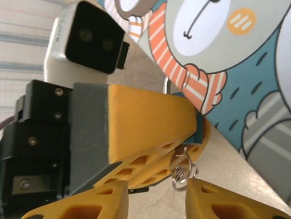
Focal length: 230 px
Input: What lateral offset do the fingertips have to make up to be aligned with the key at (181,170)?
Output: 12 mm right
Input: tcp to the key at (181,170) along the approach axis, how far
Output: 16 mm
